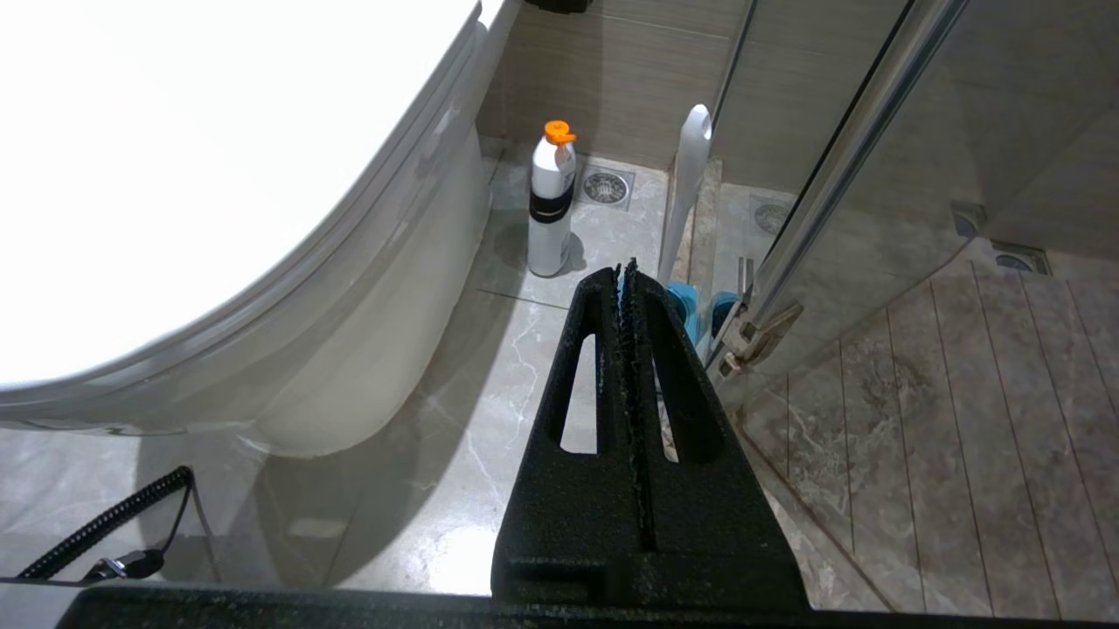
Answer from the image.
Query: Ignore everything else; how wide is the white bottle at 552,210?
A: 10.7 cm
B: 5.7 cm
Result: B
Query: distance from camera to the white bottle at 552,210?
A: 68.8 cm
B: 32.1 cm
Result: A
